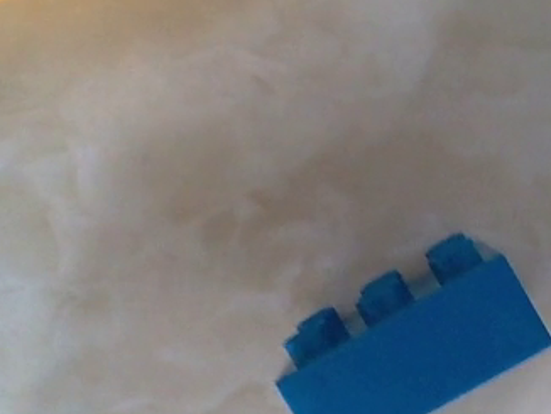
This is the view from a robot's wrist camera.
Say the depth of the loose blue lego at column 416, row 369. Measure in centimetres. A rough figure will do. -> 12 centimetres or so.
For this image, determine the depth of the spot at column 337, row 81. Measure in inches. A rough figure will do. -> Its depth is about 6 inches.
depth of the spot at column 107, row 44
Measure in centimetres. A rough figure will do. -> Roughly 16 centimetres from the viewpoint.
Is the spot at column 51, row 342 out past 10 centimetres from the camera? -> Yes.
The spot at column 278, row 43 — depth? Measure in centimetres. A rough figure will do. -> It's roughly 15 centimetres from the lens.
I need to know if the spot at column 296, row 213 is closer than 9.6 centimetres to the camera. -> No.
